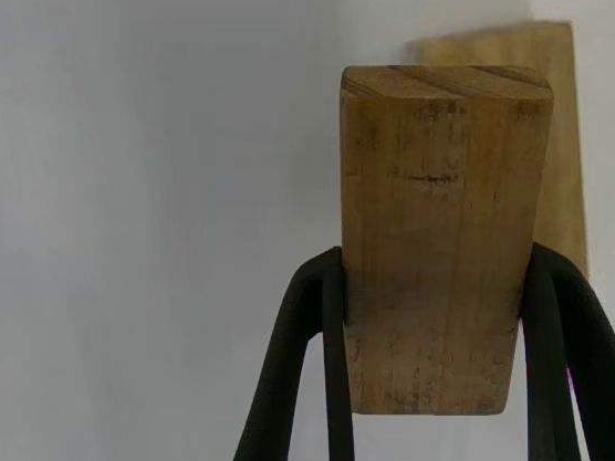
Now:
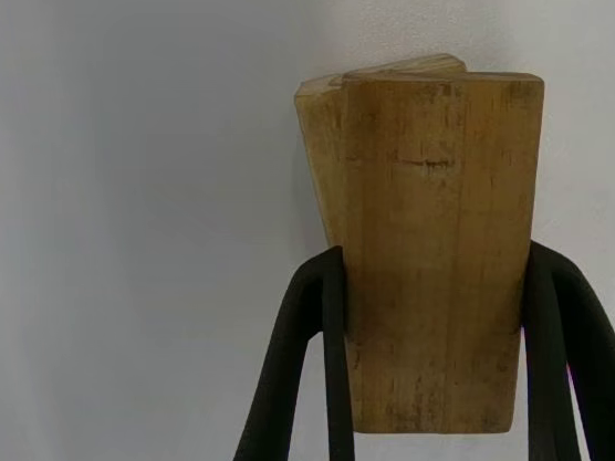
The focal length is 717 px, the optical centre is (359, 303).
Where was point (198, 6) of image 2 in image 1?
[297, 5]
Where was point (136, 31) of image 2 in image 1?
[242, 27]
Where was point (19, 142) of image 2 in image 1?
[134, 122]
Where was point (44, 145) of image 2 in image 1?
[156, 125]
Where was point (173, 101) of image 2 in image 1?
[270, 89]
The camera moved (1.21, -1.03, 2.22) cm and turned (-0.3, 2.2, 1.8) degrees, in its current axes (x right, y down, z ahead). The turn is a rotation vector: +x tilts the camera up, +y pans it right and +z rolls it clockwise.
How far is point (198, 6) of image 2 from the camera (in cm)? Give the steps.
In image 1: (297, 5)
Lens distortion: small
With the camera's turn undone = (297, 5) rotated by (0.3, -2.2, -1.8) degrees = (260, 2)
Parallax in x = 260 - 198 = 62 px
Pixels from centre = 260 - 359 = -99 px
Depth = (focal length * move right - pixels from centre * move ahead) / parallax = (717 * 1.21 - (-99) * 2.22) / 62 = (867.57 - (-219.78)) / 62 = 1087.35 / 62 = 17.5 cm
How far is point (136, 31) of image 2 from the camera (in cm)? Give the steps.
In image 1: (242, 27)
Lens distortion: small
With the camera's turn undone = (242, 27) rotated by (0.3, -2.2, -1.8) degrees = (204, 25)
Parallax in x = 204 - 136 = 68 px
Pixels from centre = 204 - 359 = -155 px
Depth = (focal length * move right - pixels from centre * move ahead) / parallax = (717 * 1.21 - (-155) * 2.22) / 68 = (867.57 - (-344.1)) / 68 = 1211.67 / 68 = 17.8 cm
